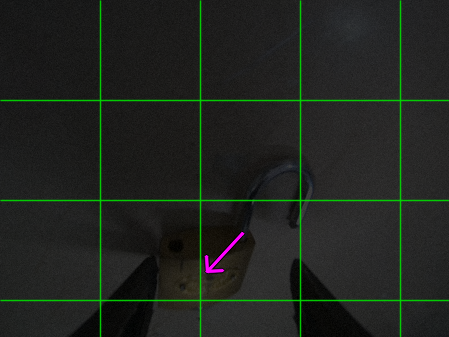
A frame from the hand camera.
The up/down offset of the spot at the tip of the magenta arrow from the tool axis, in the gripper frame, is 0.005 m up.
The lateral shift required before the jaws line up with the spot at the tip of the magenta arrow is 0.007 m to the left.
